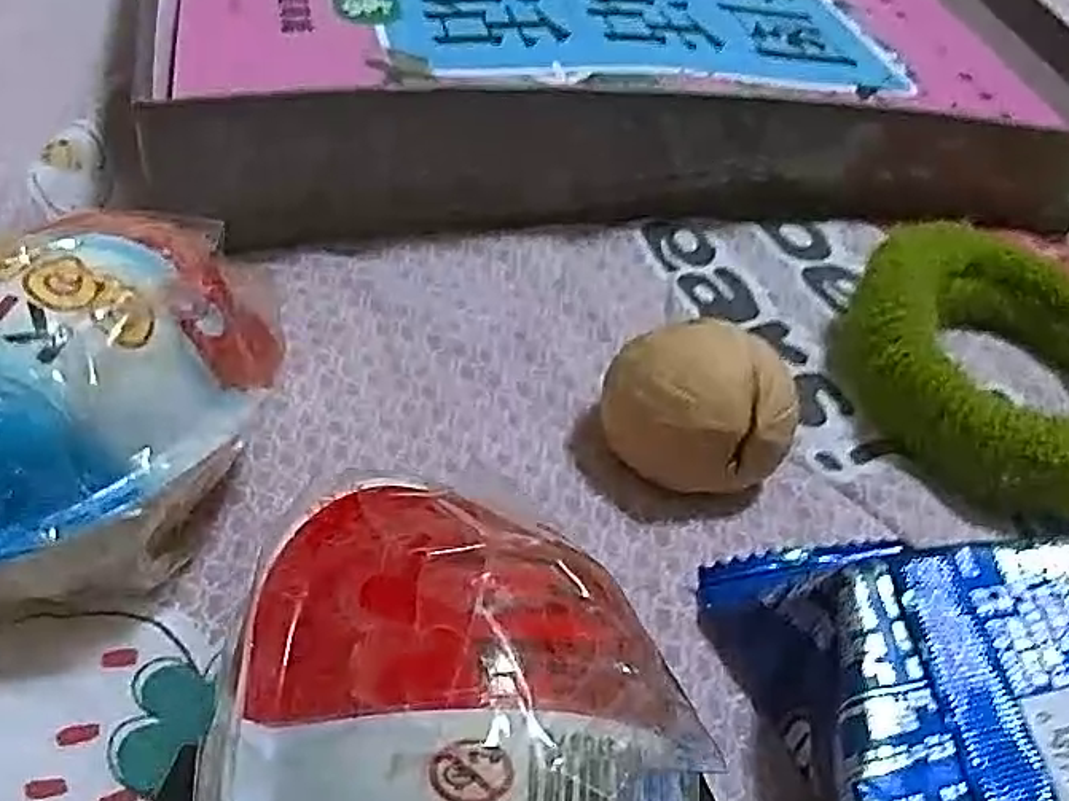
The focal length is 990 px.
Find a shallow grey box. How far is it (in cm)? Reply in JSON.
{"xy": [620, 172], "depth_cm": 21.0}
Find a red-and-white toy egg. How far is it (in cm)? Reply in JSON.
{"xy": [443, 781], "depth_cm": 8.0}
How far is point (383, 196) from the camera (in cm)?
20.5
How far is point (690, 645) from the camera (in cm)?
14.4
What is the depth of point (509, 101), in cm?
19.2
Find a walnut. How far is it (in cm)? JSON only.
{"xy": [701, 406], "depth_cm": 15.1}
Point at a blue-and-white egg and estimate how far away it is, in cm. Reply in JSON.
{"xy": [46, 445], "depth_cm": 11.4}
